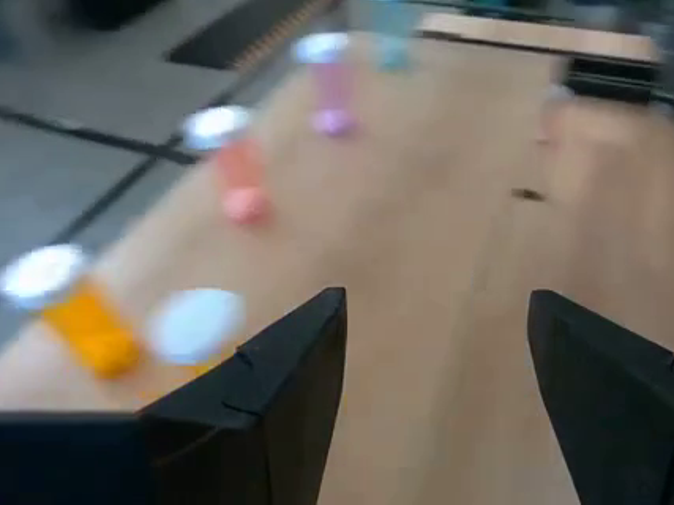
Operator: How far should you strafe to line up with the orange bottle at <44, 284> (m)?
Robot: It's 0.137 m to the left.
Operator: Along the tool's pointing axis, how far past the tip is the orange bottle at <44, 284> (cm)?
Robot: Approx. 6.5 cm.
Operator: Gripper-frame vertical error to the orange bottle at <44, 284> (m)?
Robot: It's 0.026 m down.
